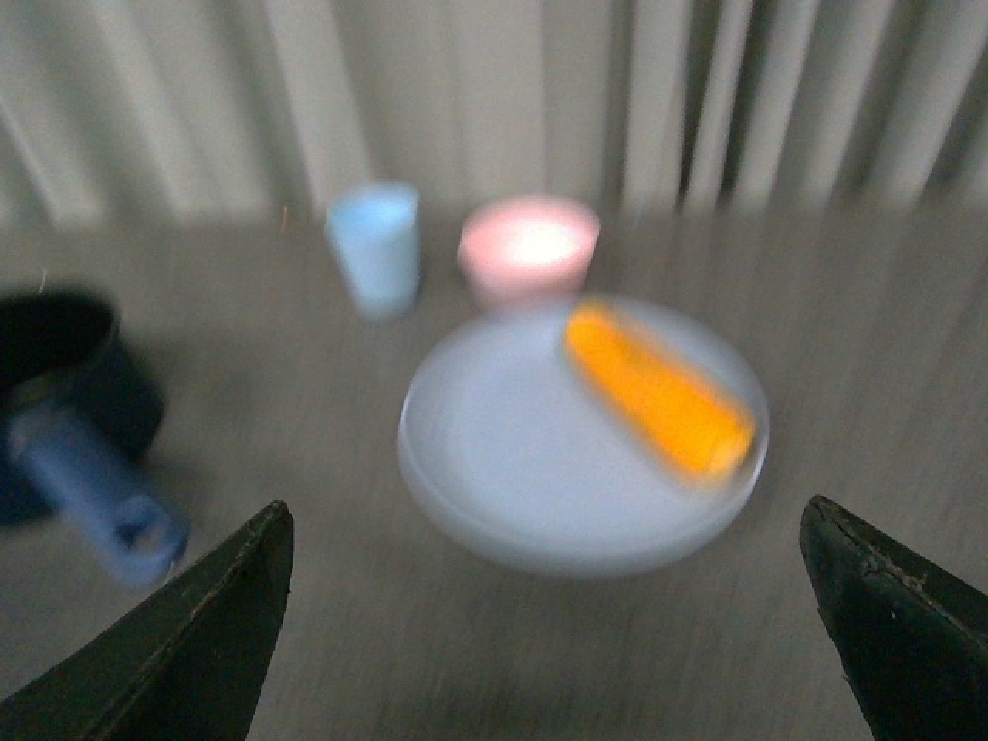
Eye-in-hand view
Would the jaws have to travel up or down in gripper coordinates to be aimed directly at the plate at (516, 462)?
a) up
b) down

b) down

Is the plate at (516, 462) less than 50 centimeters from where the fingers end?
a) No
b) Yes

b) Yes

